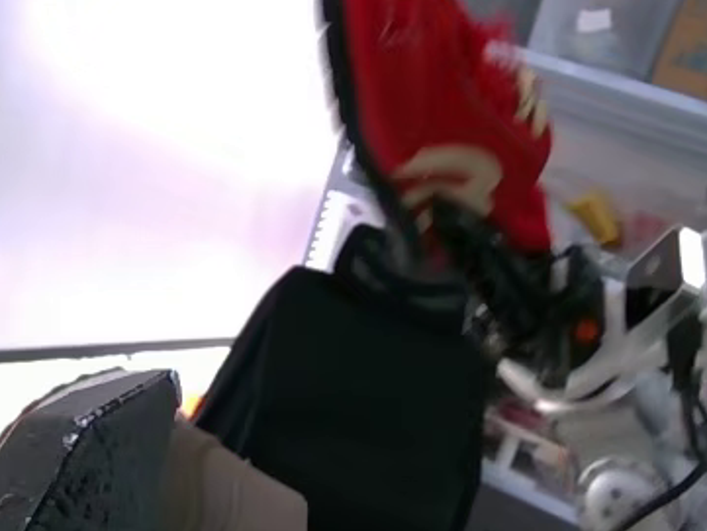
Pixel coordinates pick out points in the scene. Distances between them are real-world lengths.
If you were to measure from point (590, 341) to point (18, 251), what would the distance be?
3.645 feet

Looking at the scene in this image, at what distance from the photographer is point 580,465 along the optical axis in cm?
40.4

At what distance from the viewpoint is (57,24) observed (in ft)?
3.838

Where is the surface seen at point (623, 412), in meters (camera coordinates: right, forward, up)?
(0.135, 0.377, -0.073)

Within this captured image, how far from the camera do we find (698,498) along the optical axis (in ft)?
1.303

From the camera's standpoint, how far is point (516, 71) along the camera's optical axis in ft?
0.956

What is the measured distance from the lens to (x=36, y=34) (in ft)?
3.758

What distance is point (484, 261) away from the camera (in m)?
0.331

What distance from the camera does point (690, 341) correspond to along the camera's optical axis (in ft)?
1.158

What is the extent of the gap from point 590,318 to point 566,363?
0.081 ft

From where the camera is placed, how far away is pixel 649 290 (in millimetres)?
361

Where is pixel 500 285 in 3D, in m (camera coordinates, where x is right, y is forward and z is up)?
(0.065, 0.340, -0.009)

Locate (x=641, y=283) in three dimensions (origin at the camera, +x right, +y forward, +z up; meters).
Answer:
(0.138, 0.367, -0.009)

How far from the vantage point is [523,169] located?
309mm
